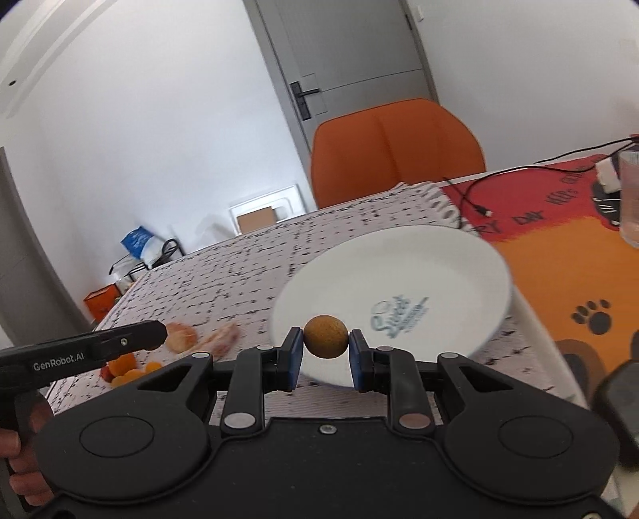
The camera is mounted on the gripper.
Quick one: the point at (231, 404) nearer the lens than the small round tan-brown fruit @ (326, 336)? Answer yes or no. Yes.
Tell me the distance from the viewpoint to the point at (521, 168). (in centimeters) 47.3 cm.
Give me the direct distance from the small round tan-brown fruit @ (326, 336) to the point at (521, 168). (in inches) 22.0 in.
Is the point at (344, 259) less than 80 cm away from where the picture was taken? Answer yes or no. Yes.
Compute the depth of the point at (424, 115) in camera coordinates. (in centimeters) 72.6 cm.
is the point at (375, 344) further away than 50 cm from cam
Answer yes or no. No.
